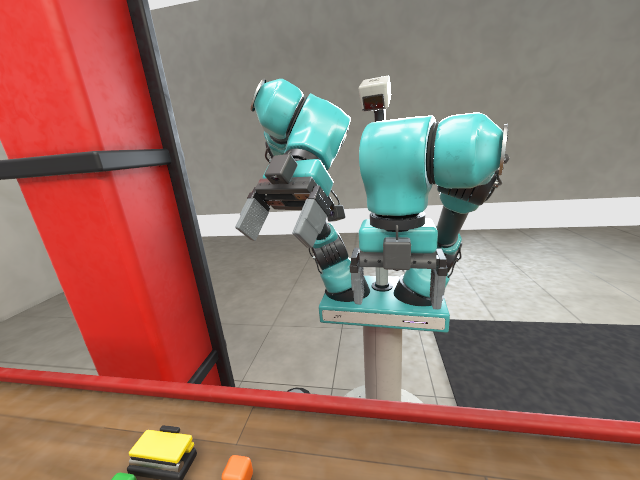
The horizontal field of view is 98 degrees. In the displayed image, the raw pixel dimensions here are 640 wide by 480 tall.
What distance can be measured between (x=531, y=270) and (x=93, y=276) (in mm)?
3601

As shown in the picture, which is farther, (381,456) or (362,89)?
(362,89)

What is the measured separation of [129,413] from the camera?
63.1 centimetres

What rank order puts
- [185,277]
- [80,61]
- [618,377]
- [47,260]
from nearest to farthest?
[80,61] → [185,277] → [618,377] → [47,260]

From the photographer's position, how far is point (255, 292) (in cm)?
298.1

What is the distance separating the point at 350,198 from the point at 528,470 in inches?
239.44

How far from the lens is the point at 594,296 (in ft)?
7.91

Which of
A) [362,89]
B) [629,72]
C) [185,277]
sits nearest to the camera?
[362,89]

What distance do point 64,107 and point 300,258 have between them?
10.501 ft

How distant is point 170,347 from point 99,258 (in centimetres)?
35.7

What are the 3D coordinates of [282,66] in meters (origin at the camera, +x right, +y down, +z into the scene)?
(-0.771, -3.569, 5.743)

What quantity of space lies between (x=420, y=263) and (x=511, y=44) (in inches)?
263.59

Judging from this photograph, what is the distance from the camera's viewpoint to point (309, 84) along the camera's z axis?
576.5 centimetres

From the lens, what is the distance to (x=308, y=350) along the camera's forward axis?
2.06 m

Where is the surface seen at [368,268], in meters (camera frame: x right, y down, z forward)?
(0.577, 0.339, 3.320)

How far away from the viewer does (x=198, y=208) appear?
714.3cm

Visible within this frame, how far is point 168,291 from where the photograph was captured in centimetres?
92.5

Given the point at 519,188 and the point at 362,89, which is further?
the point at 519,188

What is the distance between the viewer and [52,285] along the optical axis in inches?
129.26

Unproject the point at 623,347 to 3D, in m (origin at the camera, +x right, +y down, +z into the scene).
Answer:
(1.978, 0.701, 1.820)

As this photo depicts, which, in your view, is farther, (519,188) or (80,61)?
(519,188)

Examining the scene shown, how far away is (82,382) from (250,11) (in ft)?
22.65

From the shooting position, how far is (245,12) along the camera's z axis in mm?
5543
